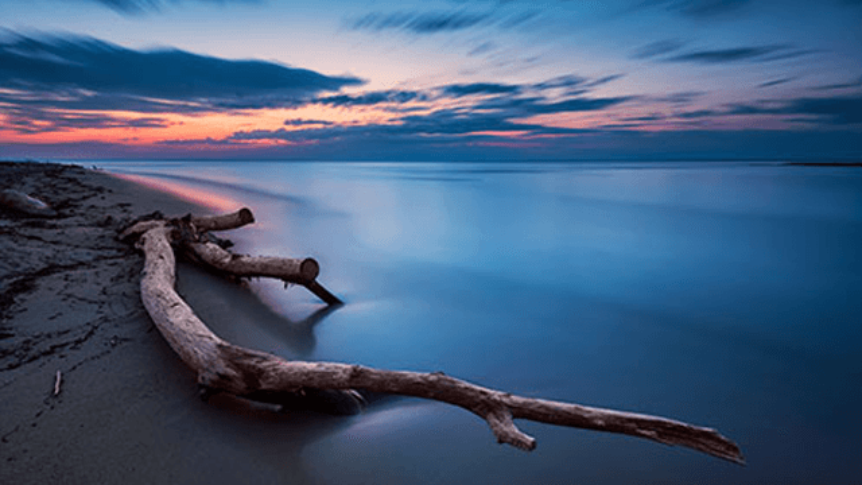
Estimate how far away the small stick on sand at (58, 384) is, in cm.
297.3
